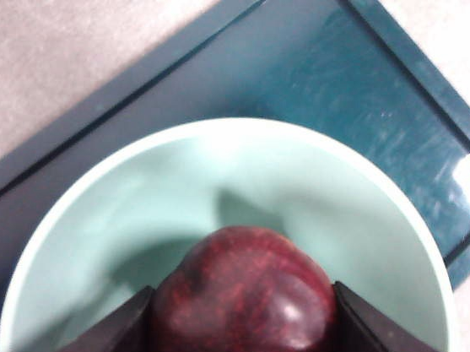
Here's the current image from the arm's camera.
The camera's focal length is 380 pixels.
Operator: For the green bowl at [78, 227], give the up-or-down offset from the gripper's boresight in the wrist image. (Unit: centimeters)
Robot: 2.5 up
Operator: Q: how far are the fingertips from the plum at [246, 316], in centimeters? Digits only.
Robot: 2.7
Operator: How far should I advance the hand so its fingertips are level with the tray at [373, 94], in centimeters? Digits only.
Robot: 7.9
Operator: What planar move lines the claw up with the tray at [373, 94], no forward motion, in centimeters?
Robot: 5.8 right, 5.6 up
Operator: How much do the fingers need to go left or right to get in line with the green bowl at [78, 227], in centimeters?
Robot: 4.9 left
